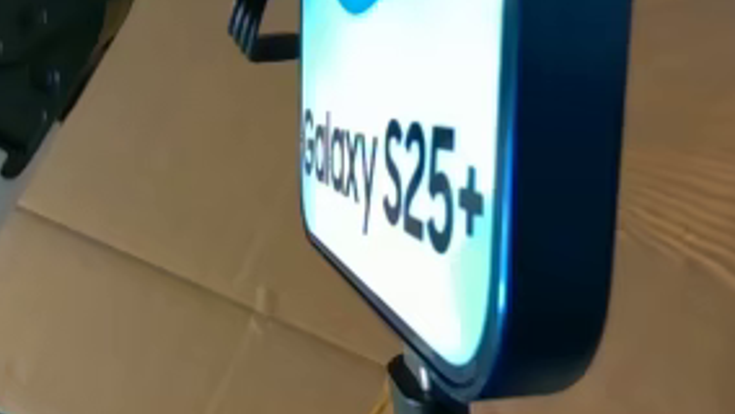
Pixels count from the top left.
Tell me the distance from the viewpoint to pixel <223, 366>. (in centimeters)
I'd estimate 95.8 cm.
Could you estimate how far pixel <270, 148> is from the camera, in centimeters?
That's 93.0 cm.
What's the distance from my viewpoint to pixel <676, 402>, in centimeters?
It's about 52.1 cm away.
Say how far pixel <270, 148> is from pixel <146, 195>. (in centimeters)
My estimate is 14.0 cm.
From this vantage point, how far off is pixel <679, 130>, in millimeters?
674 mm from the camera.
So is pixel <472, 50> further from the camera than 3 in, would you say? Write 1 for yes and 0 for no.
0
